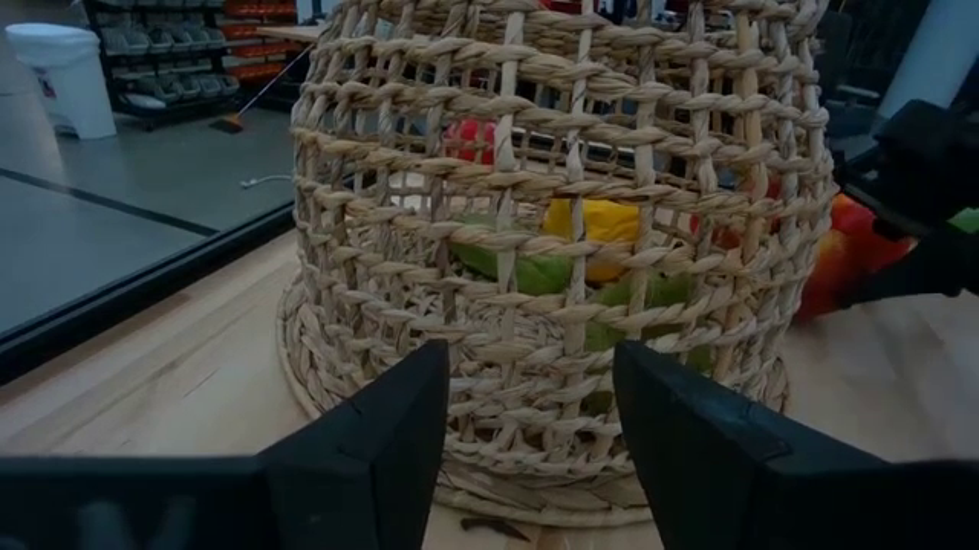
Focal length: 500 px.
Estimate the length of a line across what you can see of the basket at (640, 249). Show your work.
Real span ≈ 25.0 cm
Edge pixels: (302, 263), (811, 263)
Span in pixels = 811 − 302 = 509 px
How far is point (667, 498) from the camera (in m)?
0.082
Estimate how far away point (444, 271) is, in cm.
19.5
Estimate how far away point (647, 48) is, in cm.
19.1
